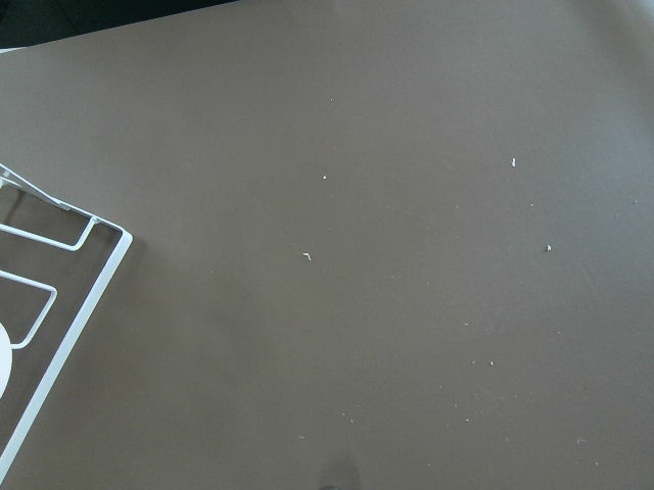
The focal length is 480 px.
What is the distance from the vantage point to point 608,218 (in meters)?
0.358

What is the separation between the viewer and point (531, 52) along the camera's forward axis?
397mm

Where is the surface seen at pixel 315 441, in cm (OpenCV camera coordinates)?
(-0.8, 12.9, 31.5)

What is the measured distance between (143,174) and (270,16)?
0.172m

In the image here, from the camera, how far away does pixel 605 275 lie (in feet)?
1.138

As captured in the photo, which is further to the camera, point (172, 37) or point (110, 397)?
point (172, 37)

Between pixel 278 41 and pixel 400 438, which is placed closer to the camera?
pixel 400 438

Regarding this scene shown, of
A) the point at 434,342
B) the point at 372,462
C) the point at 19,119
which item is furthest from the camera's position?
the point at 19,119

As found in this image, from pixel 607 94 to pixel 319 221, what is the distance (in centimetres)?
25.9

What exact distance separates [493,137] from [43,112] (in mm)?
359

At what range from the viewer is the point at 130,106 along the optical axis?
0.381 metres

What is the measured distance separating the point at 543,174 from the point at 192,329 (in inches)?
11.32

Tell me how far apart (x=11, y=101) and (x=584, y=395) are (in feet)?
1.595

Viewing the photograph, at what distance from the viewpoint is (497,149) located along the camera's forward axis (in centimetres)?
37.3

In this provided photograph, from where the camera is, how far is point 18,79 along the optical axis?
38.7cm

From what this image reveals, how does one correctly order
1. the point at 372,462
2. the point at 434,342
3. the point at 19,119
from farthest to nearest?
the point at 19,119
the point at 434,342
the point at 372,462

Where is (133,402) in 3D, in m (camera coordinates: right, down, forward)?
(-0.131, 0.105, 0.321)

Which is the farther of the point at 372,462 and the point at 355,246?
the point at 355,246

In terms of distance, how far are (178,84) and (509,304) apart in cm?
30.9

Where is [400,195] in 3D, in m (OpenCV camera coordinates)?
(0.055, -0.040, 0.362)

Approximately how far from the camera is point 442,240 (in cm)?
35.3

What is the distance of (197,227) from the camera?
1.162ft

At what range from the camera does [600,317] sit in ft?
1.110
